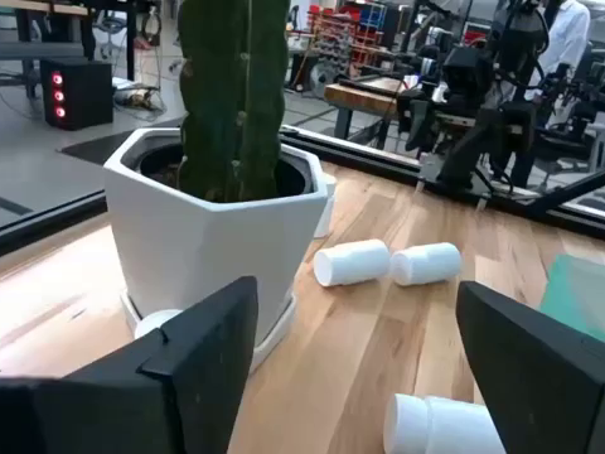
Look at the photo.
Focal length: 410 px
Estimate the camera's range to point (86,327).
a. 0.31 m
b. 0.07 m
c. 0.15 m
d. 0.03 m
a
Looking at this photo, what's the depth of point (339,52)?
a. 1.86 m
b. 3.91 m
b
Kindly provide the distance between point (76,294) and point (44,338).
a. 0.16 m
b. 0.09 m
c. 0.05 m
c
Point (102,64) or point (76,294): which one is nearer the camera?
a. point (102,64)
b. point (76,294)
b
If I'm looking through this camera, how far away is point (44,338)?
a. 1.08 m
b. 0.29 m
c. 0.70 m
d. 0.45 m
b
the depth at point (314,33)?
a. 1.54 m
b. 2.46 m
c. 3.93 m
c
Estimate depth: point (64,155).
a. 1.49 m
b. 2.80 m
b
